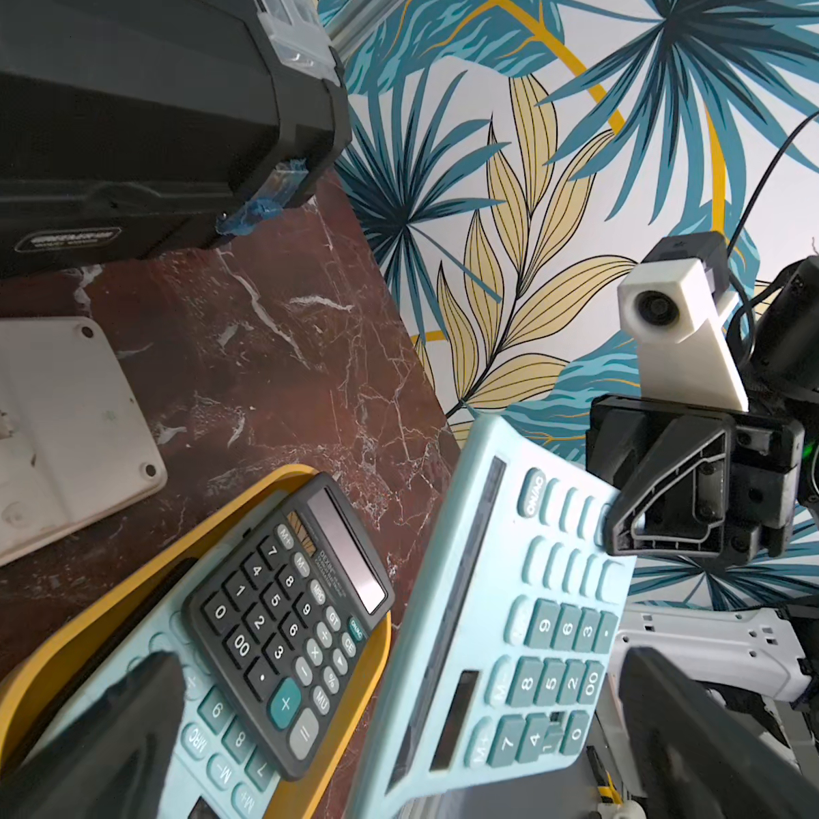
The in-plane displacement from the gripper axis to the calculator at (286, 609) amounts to 7.2 centimeters to the left and 14.9 centimeters down.
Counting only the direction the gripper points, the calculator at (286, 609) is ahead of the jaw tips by 14.2 centimeters.
